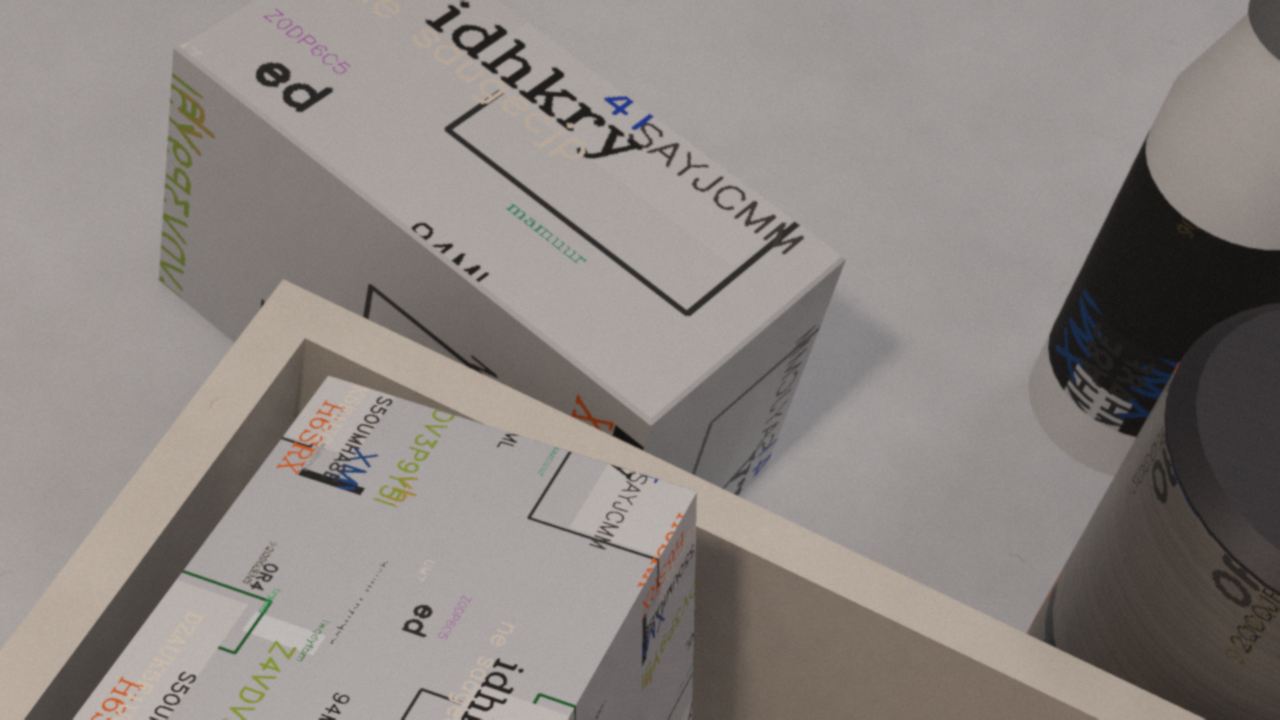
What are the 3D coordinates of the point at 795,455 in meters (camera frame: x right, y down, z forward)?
(0.034, 0.021, 0.563)

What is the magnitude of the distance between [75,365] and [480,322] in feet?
0.348

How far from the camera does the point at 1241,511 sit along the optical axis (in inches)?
16.99

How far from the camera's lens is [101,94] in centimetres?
59.1

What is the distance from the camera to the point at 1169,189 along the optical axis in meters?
0.517

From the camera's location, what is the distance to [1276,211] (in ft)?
1.662

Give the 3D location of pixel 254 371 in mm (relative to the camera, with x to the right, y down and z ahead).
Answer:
(-69, 2, 455)

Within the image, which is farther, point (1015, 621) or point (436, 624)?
point (1015, 621)

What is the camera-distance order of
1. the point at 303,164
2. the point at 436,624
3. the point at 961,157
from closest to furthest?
the point at 436,624, the point at 303,164, the point at 961,157

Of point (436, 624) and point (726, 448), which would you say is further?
point (726, 448)

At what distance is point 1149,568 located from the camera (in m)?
0.452

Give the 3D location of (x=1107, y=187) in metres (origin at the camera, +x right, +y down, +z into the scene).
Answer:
(0.117, -0.043, 0.635)

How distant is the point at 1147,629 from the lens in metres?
0.457

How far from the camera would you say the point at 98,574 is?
1.386 ft

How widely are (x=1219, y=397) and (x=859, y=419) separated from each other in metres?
0.136

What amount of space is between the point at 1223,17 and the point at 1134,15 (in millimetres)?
26

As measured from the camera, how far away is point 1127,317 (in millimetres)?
542

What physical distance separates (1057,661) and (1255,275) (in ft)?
0.377

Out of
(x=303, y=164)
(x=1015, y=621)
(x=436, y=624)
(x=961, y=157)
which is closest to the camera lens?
(x=436, y=624)

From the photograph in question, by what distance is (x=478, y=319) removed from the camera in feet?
1.592

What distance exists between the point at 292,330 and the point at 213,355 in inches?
3.63

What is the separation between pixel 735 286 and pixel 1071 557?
84 mm
